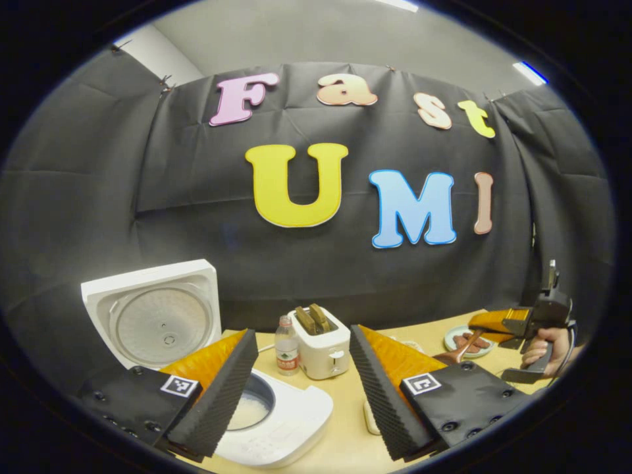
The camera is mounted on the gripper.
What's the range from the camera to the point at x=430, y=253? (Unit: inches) 29.0 inches
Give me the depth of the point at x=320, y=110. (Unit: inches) 26.9 inches
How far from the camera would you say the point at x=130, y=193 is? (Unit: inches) 22.2 inches
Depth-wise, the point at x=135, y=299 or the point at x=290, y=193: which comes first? the point at x=135, y=299
